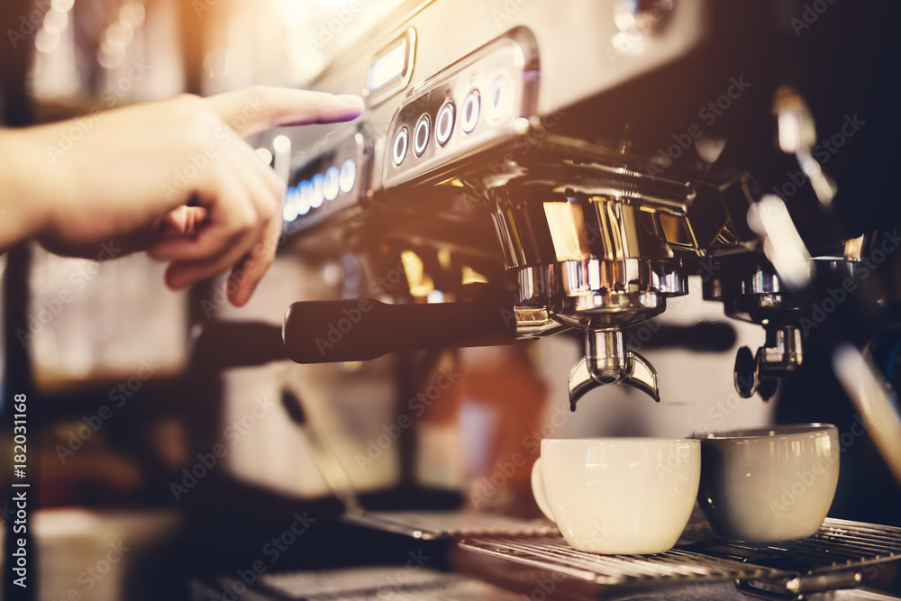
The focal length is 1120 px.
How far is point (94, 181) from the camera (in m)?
0.629
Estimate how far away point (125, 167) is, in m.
0.641
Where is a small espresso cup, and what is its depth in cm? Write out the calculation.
Location: (618, 492)
Endpoints: (532, 490), (696, 492)
Apparent span = √((696 - 532)² + (492 - 490)²) = 164 px
True span ≈ 8.3 cm
Distance from the camera = focal length · true span / apparent span = 1120 · 8.3 / 164 = 56.7 cm
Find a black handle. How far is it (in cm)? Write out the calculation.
Location: (390, 327)
Endpoints: (282, 332), (514, 322)
Apparent span = √((514 - 282)² + (332 - 322)²) = 232 px
True span ≈ 11.8 cm
Distance from the camera = focal length · true span / apparent span = 1120 · 11.8 / 232 = 57.0 cm
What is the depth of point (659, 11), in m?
0.483
